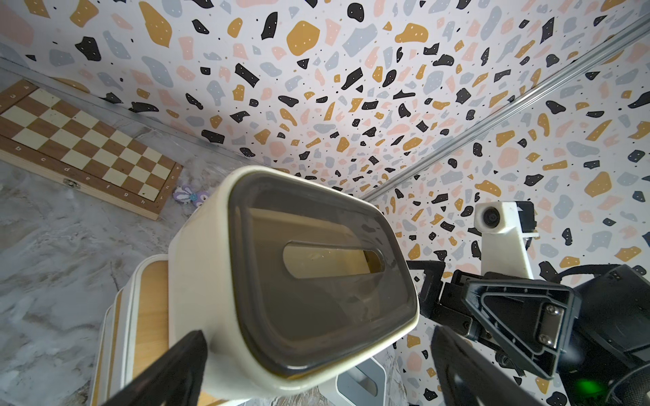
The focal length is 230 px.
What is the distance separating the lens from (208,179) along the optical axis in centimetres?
54.6

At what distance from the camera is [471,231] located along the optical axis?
0.753 m

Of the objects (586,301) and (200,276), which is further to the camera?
(586,301)

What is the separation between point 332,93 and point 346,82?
0.041m

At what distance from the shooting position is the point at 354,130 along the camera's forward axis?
688 millimetres

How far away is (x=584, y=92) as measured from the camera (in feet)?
2.024

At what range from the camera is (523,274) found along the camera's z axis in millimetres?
224

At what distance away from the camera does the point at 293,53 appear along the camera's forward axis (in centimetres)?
47.0

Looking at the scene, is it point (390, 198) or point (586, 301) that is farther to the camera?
point (390, 198)

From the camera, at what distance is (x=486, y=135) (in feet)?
2.501

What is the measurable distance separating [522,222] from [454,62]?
1.633 feet

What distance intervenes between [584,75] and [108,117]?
115.8 cm

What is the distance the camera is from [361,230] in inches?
7.54

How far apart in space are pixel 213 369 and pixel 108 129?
500 millimetres

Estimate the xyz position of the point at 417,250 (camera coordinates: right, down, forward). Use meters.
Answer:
(0.364, 0.141, 0.867)

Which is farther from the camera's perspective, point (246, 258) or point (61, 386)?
point (61, 386)

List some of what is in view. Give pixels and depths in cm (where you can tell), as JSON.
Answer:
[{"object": "wooden chessboard", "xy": [81, 140], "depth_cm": 37.4}, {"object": "dark olive-brown lid", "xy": [309, 267]}]

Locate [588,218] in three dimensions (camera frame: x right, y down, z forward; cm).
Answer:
(68.1, 1.5, 58.0)
